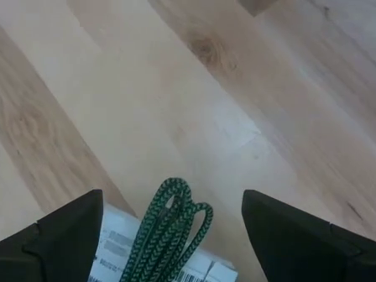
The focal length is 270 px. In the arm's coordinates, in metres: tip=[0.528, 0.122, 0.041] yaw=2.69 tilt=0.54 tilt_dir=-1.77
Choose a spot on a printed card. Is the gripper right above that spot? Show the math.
Printed card: at (201, 281)
Spot straight below the gripper: (177, 198)
Offset right in the picture ≈ 0.012 m
Offset up in the picture ≈ -0.040 m
Picture right, in the arm's axes = (cos(yaw), sin(yaw)) = (cos(2.69), sin(2.69)) = (-0.900, 0.436)
Picture up, in the arm's axes = (-sin(yaw), cos(yaw)) = (-0.436, -0.900)
Move = offset right × picture right + offset up × picture up = 0.012 × (-0.900, 0.436) + (-0.040) × (-0.436, -0.900) = (0.007, 0.041) m
New position = tip + move = (0.528, 0.122) + (0.007, 0.041) = (0.535, 0.163) m
Length of the move = √(0.007² + 0.041²) = 0.042 m
Lined up (within 0.02 m)? 0.042 ≥ 0.02, so no
